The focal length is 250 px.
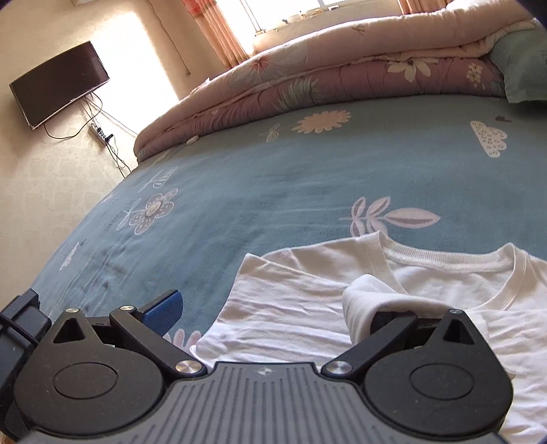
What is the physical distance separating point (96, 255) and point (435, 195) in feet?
2.456

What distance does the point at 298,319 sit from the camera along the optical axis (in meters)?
0.236

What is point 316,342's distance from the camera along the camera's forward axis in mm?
208

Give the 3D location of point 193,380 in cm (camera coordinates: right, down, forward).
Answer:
(-1.7, 3.4, 5.1)

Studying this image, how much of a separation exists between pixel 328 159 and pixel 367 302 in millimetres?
375

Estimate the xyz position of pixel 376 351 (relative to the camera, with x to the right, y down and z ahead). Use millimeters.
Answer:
(32, 33, 62)

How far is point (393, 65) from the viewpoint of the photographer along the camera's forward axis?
1.633 ft

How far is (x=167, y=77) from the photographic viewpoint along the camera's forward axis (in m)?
1.914

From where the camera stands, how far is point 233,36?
179.6 cm

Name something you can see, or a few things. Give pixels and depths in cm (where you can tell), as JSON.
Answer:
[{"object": "white short sleeve", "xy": [369, 297], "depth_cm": 10.9}, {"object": "pink folded quilt", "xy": [342, 68], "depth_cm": 57.9}, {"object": "flat black TV", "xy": [58, 85]}]

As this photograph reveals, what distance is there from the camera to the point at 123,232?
1.975 ft

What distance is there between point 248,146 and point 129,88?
1.745 metres

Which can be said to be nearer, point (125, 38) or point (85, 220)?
point (85, 220)

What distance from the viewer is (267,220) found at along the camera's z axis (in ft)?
1.256

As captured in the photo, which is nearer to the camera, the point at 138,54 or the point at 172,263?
the point at 172,263

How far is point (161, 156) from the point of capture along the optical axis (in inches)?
41.81

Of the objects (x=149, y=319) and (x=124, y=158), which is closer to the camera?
(x=149, y=319)

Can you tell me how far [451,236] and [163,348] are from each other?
0.276 metres
